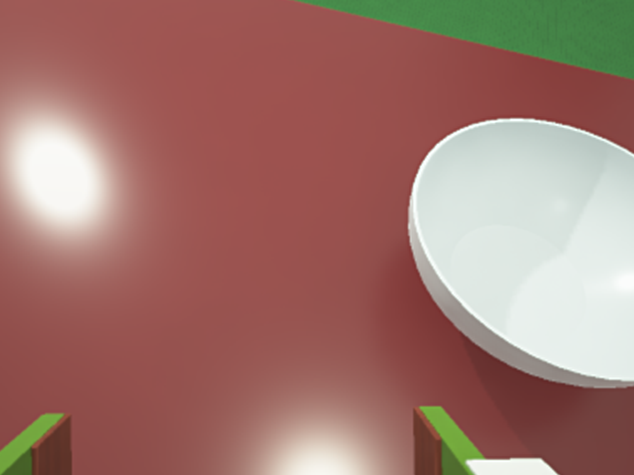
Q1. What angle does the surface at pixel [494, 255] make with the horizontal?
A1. roughly 0 deg

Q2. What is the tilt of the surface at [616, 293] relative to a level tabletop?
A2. roughly 41 deg

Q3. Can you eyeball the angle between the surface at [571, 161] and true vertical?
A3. roughly 19 deg

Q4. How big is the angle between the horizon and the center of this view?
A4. roughly 56 deg

